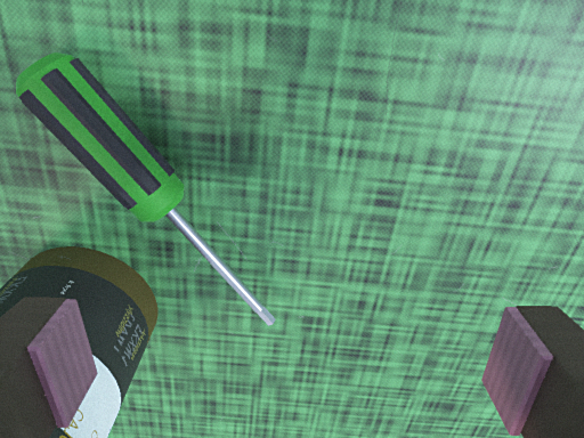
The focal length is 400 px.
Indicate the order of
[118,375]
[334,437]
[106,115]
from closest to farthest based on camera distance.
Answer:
[106,115] → [118,375] → [334,437]

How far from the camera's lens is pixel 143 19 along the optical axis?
5.38 inches

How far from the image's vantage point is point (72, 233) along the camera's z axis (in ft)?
0.593

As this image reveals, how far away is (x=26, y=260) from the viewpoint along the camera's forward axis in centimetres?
18.9

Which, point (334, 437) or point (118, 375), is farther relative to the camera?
point (334, 437)

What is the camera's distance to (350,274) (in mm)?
190

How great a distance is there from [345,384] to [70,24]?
0.707ft

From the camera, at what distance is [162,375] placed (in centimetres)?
22.8

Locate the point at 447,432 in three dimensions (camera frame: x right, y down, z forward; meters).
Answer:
(0.098, 0.135, 0.250)

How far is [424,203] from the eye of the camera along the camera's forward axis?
0.170m

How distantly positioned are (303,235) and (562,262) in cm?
12.1

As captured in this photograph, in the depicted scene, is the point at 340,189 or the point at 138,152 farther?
the point at 340,189

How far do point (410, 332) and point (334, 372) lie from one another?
49 mm

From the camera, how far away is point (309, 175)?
0.164 m

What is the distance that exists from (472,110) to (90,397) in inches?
6.87

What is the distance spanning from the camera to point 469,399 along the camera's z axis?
0.768ft

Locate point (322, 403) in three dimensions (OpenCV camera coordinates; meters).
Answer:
(0.018, 0.110, 0.238)

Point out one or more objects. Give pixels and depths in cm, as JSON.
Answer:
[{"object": "screwdriver", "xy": [114, 151], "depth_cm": 13.7}]
